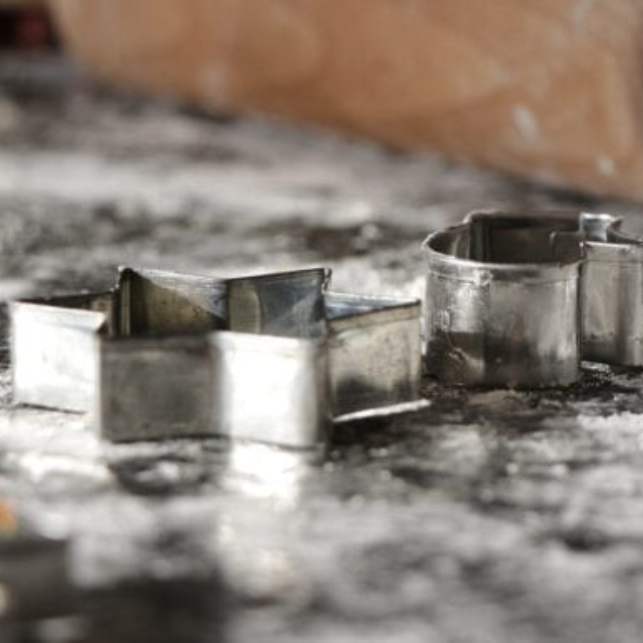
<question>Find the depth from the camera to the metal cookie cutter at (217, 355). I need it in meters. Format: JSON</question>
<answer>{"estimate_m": 0.443}</answer>
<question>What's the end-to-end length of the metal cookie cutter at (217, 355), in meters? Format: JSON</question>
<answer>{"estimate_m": 0.069}</answer>
